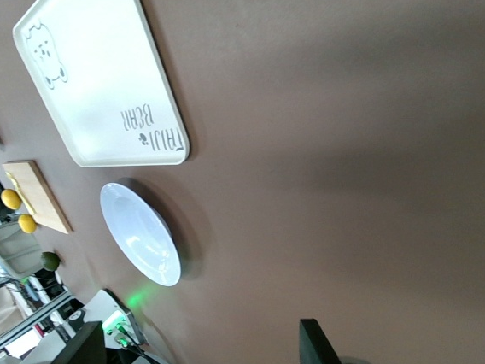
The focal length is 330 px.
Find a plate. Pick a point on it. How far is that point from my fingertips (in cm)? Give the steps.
Where the fingertips would meet: pixel (203, 324), depth ≈ 16.4 cm
Plate: pixel (140, 231), depth ≈ 65.0 cm
Forward = object depth − fingertip depth = 65.0 − 16.4 = 48.6 cm
Right of the fingertips ≈ -15.5 cm
Down from the fingertips ≈ -0.4 cm
Distance = √(forward² + right² + down²) = √(48.6² + (-15.5)² + (-0.4)²) = 51.0 cm
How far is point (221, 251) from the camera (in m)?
0.506
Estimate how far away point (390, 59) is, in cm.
23.4
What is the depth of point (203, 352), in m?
0.769
